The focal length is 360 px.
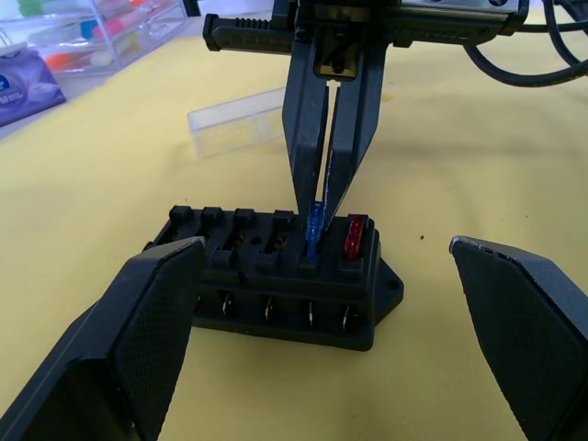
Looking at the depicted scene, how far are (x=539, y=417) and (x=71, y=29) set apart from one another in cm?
63.1

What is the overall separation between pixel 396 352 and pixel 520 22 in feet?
0.410

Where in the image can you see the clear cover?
[234,129]

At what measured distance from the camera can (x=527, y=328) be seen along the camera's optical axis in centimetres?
6.9

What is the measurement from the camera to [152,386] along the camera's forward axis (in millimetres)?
68

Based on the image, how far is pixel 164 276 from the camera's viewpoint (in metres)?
0.074

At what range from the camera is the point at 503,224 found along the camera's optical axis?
0.168 m

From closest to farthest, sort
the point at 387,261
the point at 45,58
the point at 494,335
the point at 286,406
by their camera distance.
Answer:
the point at 494,335 < the point at 286,406 < the point at 387,261 < the point at 45,58

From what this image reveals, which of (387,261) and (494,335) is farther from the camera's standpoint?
(387,261)

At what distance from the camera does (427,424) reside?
109mm

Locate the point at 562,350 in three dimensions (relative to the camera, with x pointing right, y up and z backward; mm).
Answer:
(46, -22, -61)

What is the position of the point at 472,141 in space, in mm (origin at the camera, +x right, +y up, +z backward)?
(112, 49, -224)

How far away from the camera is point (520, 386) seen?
0.237ft

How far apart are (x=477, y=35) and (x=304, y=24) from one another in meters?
0.064

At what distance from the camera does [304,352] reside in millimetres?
134

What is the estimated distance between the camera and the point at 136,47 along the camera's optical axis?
1.813 ft

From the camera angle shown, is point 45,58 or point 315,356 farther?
point 45,58

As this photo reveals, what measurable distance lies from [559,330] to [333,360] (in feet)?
0.267
